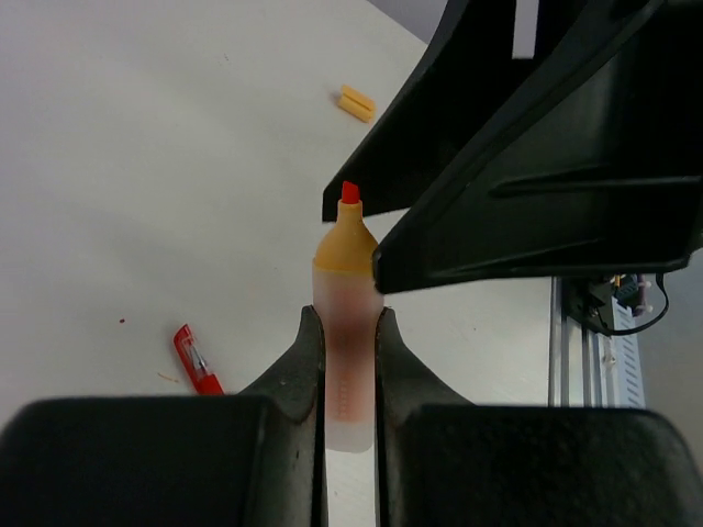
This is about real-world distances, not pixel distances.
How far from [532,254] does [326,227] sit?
274mm

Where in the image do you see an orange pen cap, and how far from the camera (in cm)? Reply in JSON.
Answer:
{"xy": [355, 102], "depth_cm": 45.7}

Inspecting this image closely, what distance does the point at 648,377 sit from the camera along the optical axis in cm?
48.8

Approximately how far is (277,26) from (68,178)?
302mm

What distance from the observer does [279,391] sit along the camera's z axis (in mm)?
81

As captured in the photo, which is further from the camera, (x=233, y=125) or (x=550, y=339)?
(x=550, y=339)

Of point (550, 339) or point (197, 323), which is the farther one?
point (550, 339)

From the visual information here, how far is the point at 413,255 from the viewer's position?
0.103 metres

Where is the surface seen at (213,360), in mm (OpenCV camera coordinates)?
(-93, 62, 278)

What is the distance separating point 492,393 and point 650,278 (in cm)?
37.9

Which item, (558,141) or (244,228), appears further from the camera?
(244,228)

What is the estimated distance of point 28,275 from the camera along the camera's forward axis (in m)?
0.252

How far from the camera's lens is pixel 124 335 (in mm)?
261

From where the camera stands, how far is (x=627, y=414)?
35mm

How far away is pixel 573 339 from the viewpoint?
45.8 cm

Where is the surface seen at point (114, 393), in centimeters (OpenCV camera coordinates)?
(-13.9, 7.4, 24.4)

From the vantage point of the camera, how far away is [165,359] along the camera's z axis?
0.265m

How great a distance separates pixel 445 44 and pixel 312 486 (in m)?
0.143
